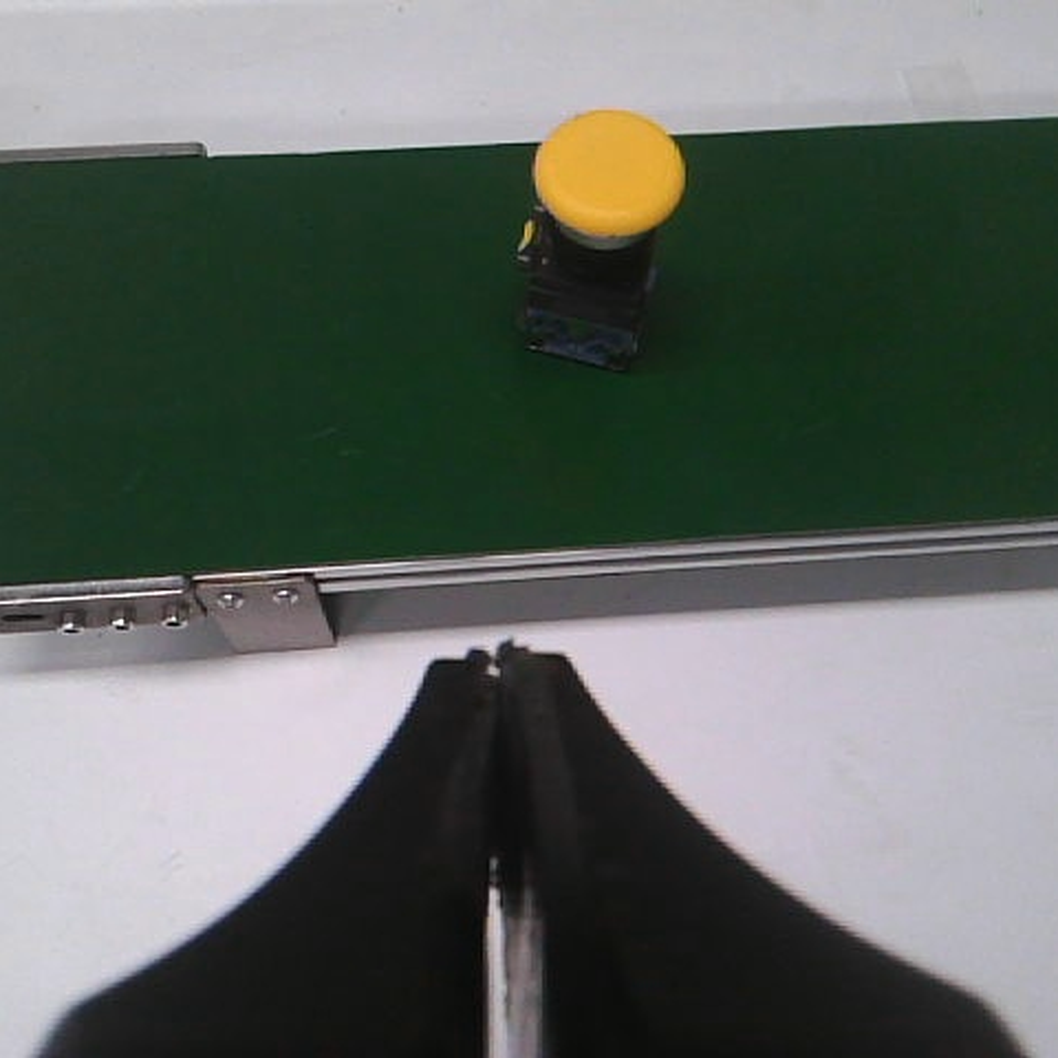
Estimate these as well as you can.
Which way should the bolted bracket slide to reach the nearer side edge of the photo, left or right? Left
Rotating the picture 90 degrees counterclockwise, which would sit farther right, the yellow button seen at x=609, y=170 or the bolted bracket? The bolted bracket
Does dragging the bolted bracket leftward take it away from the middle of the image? Yes
